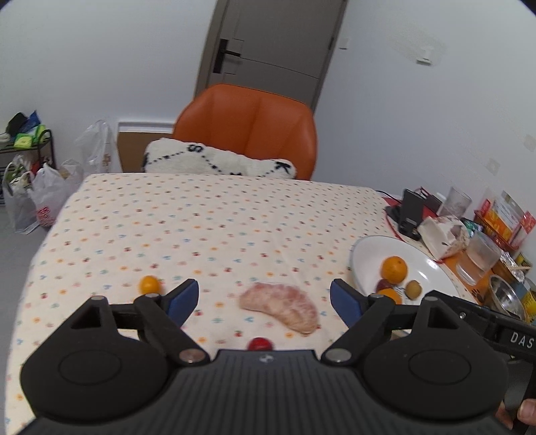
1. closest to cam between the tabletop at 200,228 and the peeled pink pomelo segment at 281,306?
That's the peeled pink pomelo segment.
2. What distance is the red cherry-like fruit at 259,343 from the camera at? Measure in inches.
Approximately 8.1 inches.
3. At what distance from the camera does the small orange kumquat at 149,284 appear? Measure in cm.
Approximately 22.6 centimeters.
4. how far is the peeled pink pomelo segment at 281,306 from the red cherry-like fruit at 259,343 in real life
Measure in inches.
Somewhere around 2.3 inches.
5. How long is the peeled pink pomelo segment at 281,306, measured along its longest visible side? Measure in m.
close to 0.085 meters
